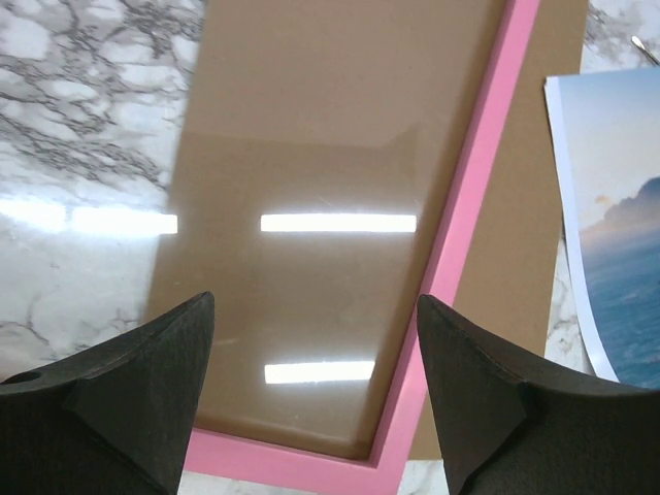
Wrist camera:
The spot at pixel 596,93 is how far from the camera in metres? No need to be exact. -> The depth is 0.36 meters.
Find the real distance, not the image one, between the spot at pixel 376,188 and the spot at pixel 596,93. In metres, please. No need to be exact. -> Roughly 0.25 meters.
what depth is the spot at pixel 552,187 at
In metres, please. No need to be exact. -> Around 0.34 meters.
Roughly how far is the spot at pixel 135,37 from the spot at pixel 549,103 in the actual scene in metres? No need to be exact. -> Roughly 0.31 meters.
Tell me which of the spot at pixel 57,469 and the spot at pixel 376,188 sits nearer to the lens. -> The spot at pixel 57,469 is nearer.
